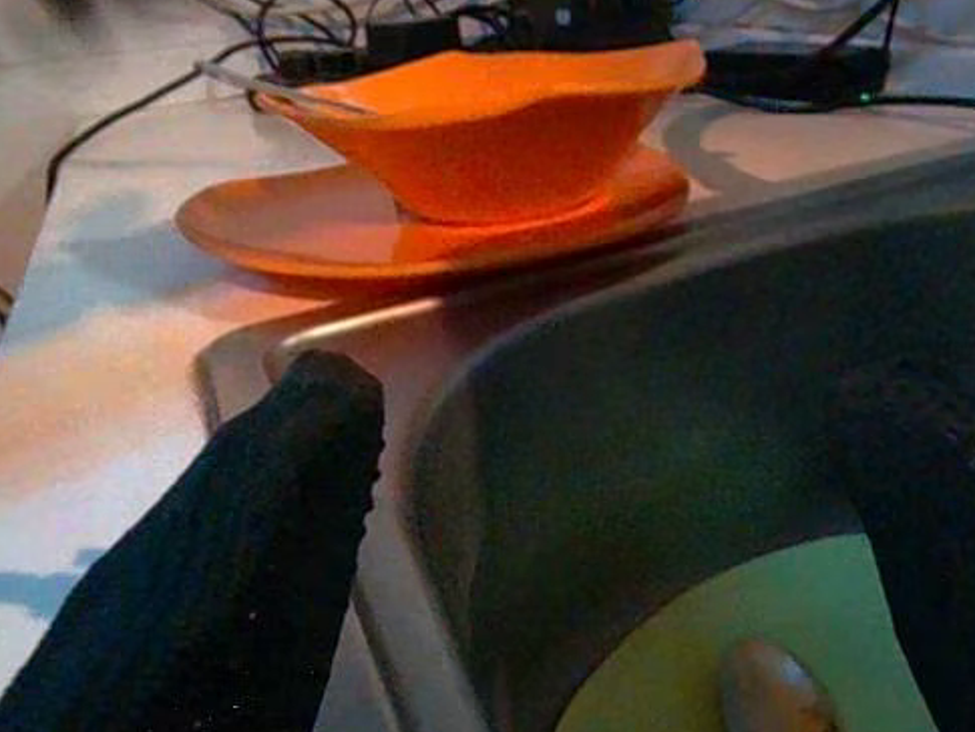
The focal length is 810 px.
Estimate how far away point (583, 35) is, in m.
0.715
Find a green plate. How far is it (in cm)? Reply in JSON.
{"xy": [672, 702], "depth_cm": 31.7}
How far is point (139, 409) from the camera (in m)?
0.257
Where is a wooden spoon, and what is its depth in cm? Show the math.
Pixel: (785, 702)
Edges: (722, 711), (827, 693)
Size in pixels = √((827 - 722)² + (711 - 693)²) = 107 px
Real size ≈ 4.0 cm
Distance from the camera = focal length · real size / size in pixels = 810 · 4.0 / 107 = 30.3 cm
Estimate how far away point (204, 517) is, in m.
0.067
